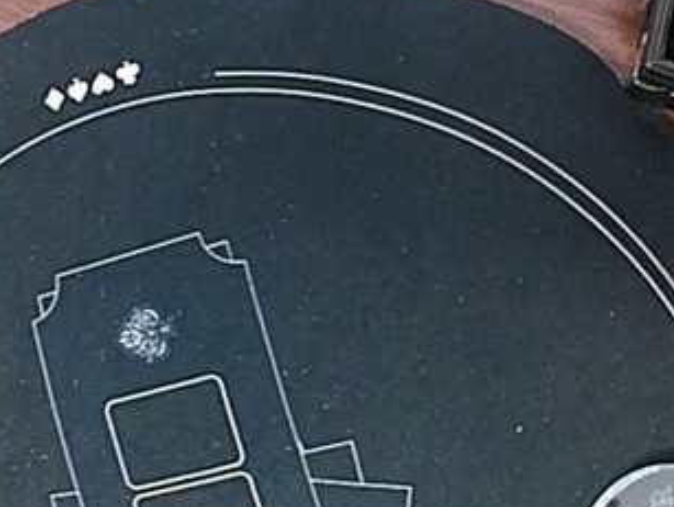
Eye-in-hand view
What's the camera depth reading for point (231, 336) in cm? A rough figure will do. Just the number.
26
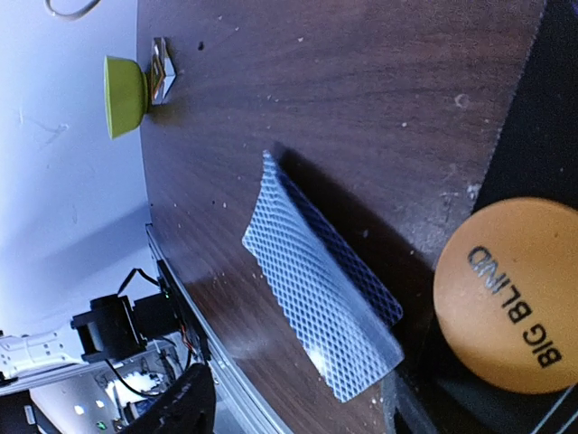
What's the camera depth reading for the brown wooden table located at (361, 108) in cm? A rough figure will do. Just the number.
9
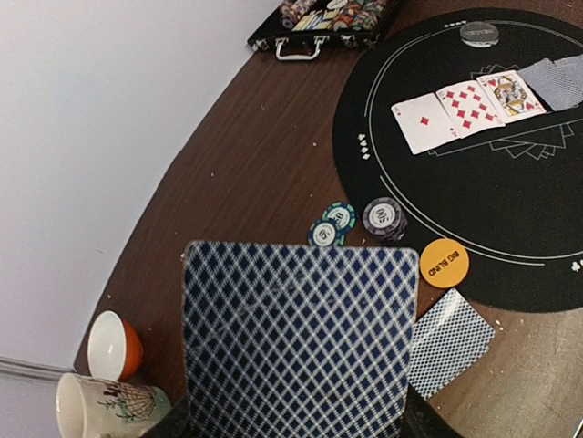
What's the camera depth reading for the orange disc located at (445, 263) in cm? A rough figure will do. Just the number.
27
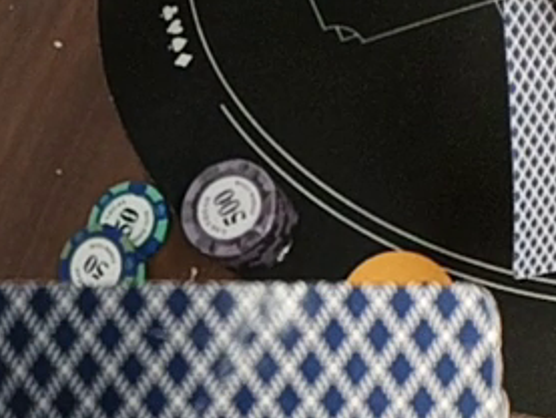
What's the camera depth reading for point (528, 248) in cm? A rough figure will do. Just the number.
19
